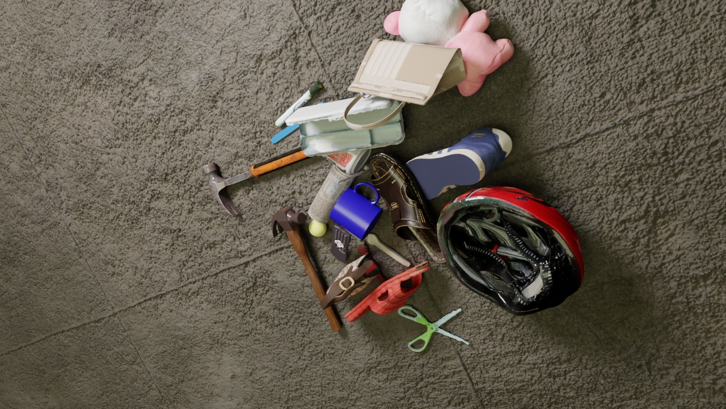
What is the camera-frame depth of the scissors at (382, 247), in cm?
115.2
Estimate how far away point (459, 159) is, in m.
0.945
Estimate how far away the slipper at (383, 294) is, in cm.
112.5
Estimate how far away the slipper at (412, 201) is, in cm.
103.8
